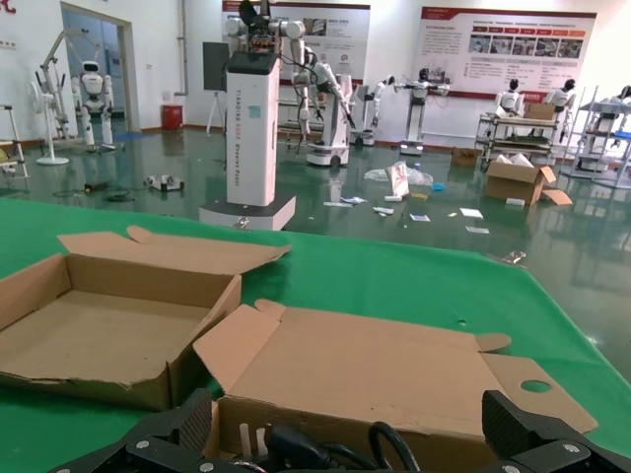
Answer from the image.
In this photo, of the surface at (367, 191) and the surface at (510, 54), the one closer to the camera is the surface at (367, 191).
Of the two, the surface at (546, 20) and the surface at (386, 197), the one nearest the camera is the surface at (386, 197).
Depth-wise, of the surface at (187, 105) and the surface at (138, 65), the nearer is the surface at (138, 65).
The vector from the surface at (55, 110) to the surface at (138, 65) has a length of 5.2 feet.
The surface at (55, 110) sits 17.6 feet from the camera.
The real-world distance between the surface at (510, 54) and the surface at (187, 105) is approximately 18.7 feet.
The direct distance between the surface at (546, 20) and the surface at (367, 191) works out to 14.5 feet.
